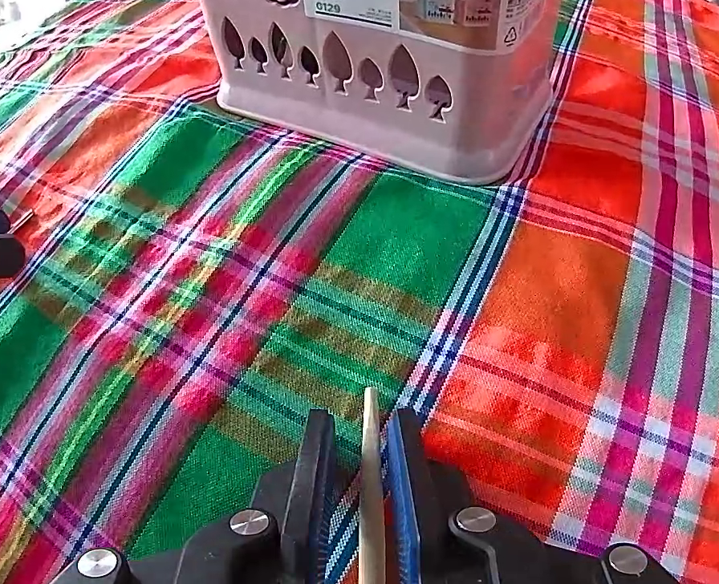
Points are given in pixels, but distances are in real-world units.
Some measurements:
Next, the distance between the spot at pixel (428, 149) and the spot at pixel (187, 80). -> 14.5 cm
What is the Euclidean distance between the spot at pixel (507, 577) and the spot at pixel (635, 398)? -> 8.6 cm
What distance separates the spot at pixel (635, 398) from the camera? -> 12.5 cm
